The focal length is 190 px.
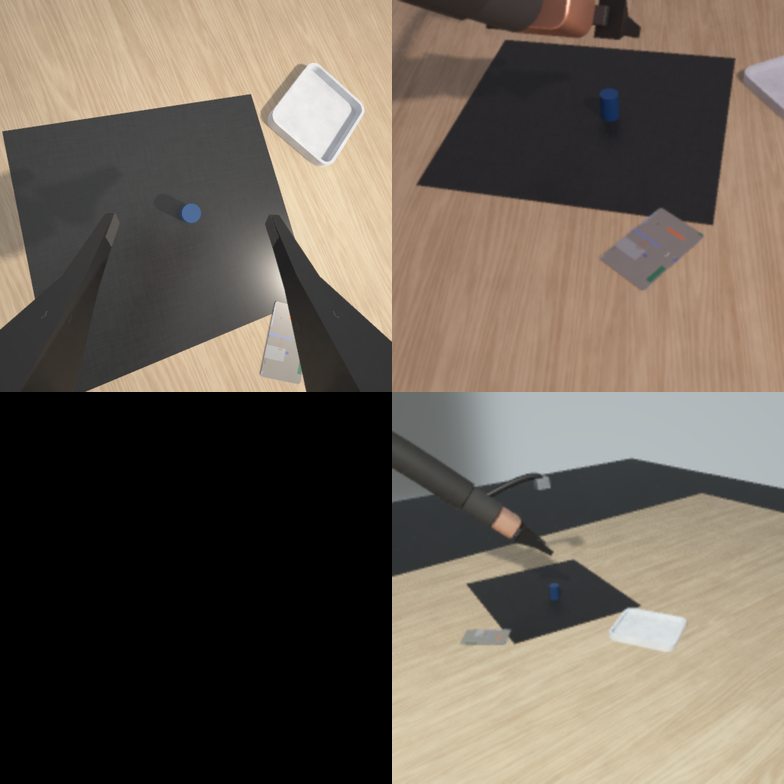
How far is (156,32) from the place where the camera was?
0.837 feet

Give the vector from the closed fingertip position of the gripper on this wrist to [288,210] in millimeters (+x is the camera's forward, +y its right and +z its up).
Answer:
(136, 128, -5)

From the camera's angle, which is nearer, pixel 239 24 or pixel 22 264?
pixel 22 264

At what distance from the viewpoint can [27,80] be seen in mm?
219

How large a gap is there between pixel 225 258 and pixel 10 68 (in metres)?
0.336

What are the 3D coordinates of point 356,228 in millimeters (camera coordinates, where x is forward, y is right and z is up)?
(272, 231, -47)

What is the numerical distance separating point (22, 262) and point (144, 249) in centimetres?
12.3

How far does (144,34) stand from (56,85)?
0.130 metres

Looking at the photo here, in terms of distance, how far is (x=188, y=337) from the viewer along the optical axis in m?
0.215

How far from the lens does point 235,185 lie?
0.248 metres

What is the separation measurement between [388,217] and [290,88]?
0.241m

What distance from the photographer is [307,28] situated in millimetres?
302

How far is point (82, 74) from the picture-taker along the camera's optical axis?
23.1cm

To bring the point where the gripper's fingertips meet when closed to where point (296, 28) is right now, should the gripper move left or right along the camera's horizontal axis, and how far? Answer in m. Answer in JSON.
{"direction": "right", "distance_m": 0.160}

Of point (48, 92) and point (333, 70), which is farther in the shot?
point (333, 70)

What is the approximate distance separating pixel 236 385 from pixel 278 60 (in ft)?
1.426

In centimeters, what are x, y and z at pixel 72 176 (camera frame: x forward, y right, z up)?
(21.5, -14.0, 2.2)

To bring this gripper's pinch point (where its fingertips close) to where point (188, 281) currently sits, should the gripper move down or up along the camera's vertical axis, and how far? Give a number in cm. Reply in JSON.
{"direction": "down", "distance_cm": 8.7}

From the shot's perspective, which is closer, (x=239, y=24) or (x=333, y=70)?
(x=239, y=24)

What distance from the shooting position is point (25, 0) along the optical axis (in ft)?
0.754

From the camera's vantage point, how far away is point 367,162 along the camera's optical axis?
0.290 metres

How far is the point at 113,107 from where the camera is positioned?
0.763 ft

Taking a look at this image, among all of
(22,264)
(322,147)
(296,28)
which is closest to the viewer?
(22,264)

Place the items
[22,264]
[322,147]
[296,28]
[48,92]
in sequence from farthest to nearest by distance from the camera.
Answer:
[296,28], [322,147], [48,92], [22,264]

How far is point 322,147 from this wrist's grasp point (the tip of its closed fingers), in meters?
0.256

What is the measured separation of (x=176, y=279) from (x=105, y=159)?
16.4cm

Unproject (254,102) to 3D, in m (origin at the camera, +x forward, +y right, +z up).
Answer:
(0.268, 0.083, 0.132)
